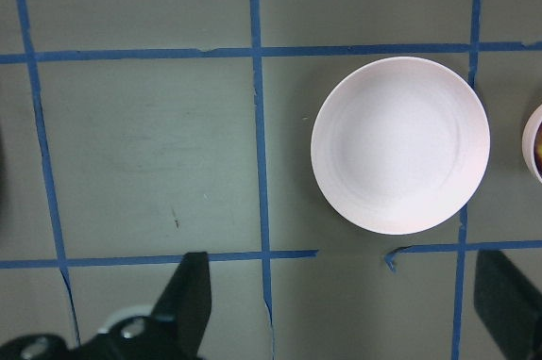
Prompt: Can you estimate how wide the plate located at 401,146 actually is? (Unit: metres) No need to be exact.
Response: 0.19 m

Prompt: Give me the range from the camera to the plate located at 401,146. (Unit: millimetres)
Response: It's about 497 mm away.

